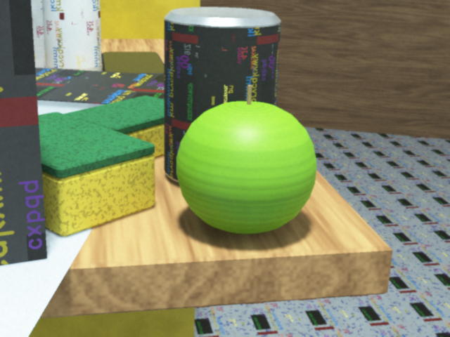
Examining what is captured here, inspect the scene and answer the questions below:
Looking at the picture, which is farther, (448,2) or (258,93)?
(448,2)

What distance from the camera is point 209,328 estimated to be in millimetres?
1763

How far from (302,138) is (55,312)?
15.4 centimetres

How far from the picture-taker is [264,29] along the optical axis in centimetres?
40.0

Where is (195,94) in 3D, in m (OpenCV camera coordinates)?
(-0.018, -0.045, 0.406)

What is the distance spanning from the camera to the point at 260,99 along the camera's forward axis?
41.4 cm

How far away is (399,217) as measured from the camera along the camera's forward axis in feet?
8.241

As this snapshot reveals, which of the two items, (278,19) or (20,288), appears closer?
(20,288)

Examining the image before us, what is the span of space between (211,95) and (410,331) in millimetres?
1537

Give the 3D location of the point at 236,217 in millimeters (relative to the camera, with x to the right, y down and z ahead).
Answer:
(6, 25, 341)

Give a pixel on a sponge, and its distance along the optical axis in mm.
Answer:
(92, 173), 359 mm

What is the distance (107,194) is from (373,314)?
5.273 feet

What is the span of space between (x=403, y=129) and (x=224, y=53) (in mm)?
3335

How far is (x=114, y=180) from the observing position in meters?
0.371

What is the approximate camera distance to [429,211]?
8.466 ft

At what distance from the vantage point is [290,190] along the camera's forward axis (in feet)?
1.112

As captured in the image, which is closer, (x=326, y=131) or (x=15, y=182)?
(x=15, y=182)

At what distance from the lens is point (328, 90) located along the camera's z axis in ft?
11.842
